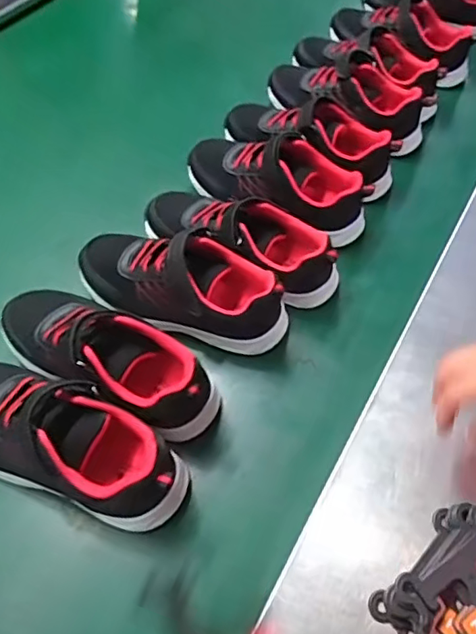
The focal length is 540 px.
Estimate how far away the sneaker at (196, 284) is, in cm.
55.4
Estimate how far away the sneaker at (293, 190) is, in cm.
64.4
